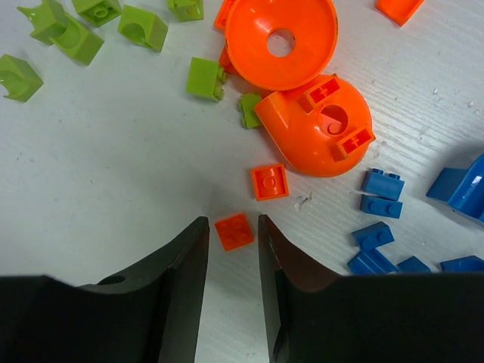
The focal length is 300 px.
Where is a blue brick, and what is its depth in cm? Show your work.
Position in the image: (375, 206)
Endpoints: (360, 202), (400, 211)
Size in pixels = √((400 - 360)² + (211 - 202)²) = 41 px
True size ≈ 1.8 cm
Distance = focal length · true size / size in pixels = 300 · 1.8 / 41 = 13.2 cm
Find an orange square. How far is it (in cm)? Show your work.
Position in the image: (234, 231)
Endpoints: (219, 238), (249, 226)
Size in pixels = √((249 - 219)² + (238 - 226)²) = 32 px
True size ≈ 1.6 cm
Distance = focal length · true size / size in pixels = 300 · 1.6 / 32 = 15.0 cm
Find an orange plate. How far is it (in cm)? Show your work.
Position in the image: (310, 19)
Endpoints: (227, 44), (335, 44)
Size in pixels = 335 - 227 = 108 px
True size ≈ 4.6 cm
Distance = focal length · true size / size in pixels = 300 · 4.6 / 108 = 12.8 cm
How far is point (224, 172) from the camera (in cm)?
15.4
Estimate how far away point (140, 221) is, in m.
0.162
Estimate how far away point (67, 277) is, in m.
0.172
